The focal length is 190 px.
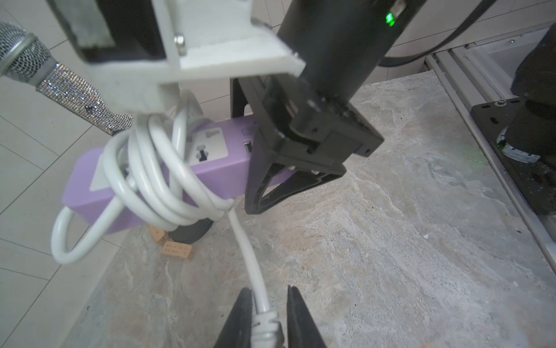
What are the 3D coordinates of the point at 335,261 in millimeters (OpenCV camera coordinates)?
(96, 109, 286)

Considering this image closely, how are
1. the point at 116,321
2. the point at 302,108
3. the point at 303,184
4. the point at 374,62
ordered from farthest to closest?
the point at 116,321, the point at 303,184, the point at 374,62, the point at 302,108

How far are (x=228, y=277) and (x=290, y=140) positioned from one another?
29.9 cm

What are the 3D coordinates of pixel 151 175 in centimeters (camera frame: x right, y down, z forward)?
(-5.7, -0.3, 9.3)

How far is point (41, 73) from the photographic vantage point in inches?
8.10

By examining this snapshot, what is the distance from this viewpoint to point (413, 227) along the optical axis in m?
0.278

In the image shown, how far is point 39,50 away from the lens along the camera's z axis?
0.202 meters

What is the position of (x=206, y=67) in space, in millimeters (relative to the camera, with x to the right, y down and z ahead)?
(-25, -43, 77)

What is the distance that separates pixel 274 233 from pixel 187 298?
0.177 m

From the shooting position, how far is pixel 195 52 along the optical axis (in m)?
0.080

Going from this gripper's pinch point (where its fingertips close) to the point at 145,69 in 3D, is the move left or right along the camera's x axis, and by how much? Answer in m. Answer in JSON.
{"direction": "left", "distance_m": 0.048}

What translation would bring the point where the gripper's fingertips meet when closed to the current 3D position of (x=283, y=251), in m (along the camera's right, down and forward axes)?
(0.021, 0.056, 0.225)

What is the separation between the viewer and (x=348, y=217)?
0.318 m

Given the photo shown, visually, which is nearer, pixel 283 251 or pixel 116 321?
pixel 283 251

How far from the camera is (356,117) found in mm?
108

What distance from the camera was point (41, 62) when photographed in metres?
0.204

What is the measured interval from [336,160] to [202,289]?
0.319m

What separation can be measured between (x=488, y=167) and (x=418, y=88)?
22.7 centimetres

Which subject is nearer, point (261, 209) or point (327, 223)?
point (261, 209)

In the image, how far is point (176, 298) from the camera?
1.101 feet

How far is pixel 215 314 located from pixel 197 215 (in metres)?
0.262

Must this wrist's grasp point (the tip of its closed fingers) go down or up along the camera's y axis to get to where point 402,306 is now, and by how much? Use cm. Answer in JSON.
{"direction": "down", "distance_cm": 8.8}

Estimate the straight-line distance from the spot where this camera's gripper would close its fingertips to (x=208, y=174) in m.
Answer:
0.070

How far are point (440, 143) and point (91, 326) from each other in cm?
70.5

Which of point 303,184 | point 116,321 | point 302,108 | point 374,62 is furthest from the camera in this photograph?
point 116,321

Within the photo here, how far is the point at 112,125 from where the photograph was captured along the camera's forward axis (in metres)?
0.261

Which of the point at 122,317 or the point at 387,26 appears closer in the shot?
the point at 387,26
